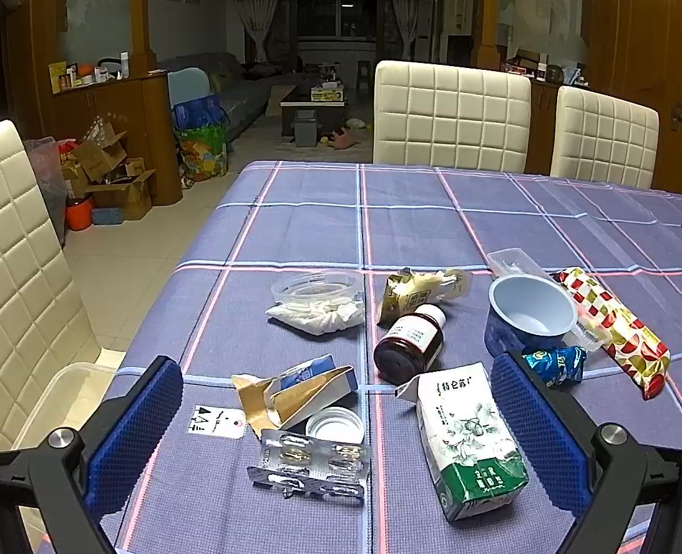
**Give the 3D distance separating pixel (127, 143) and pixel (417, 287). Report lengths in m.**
2.39 metres

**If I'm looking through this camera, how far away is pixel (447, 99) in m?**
0.81 metres

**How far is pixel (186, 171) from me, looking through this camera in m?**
2.57 metres

